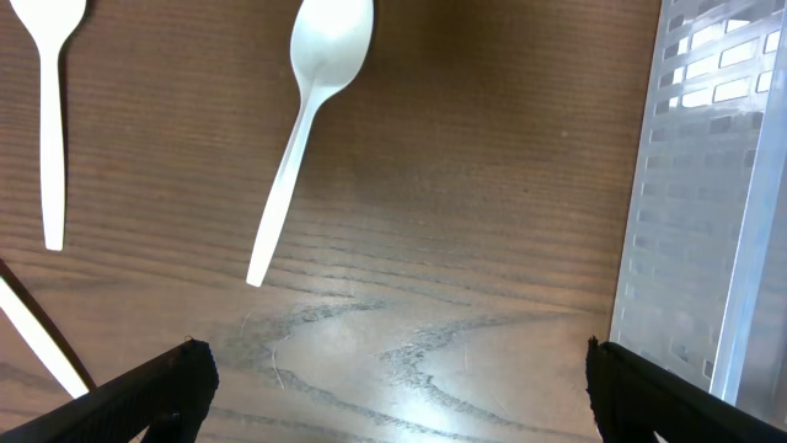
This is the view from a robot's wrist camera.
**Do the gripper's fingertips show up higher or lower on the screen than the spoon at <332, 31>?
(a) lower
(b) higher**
a

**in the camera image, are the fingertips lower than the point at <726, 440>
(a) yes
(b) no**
b

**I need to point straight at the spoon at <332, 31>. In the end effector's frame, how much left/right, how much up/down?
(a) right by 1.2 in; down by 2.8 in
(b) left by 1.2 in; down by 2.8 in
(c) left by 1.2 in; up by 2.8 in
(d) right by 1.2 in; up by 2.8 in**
c

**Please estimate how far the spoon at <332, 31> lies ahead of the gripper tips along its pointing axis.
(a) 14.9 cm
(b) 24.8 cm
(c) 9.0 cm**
a

